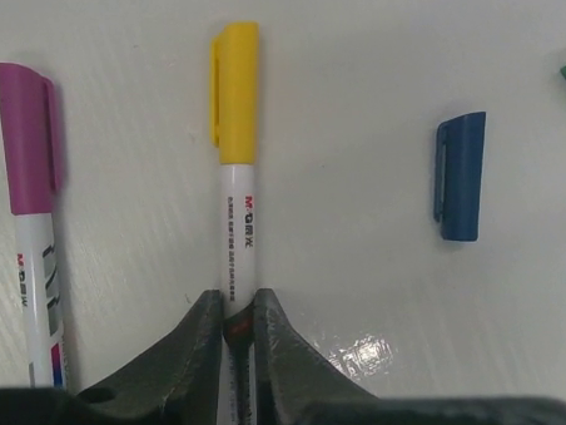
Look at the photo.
Operator: A sideways reach starts at the blue cap at pixel x=461, y=134 and ends at the yellow cap at pixel x=236, y=49. Which image direction is that, left or right?
Robot: Left.
Operator: After the wrist spins the camera half a turn around its viewing axis, where would the blue cap at pixel x=461, y=134 be relative to the yellow cap at pixel x=236, y=49: right or left?
Robot: Left.
Operator: In a coordinate system for this image where y increases upward, would the blue cap at pixel x=461, y=134 get a lower y value than the yellow cap at pixel x=236, y=49?
Robot: Yes.
